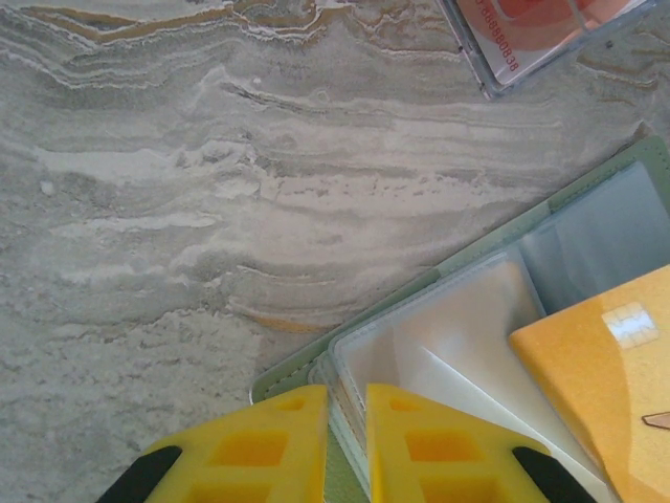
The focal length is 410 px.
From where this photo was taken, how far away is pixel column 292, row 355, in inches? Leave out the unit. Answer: 3.9
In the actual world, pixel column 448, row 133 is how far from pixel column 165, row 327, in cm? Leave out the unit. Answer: 9.2
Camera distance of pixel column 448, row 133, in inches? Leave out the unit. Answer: 4.7
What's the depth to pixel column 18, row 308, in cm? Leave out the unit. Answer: 8.2
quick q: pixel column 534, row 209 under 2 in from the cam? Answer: no
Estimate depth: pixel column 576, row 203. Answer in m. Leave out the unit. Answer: 0.129
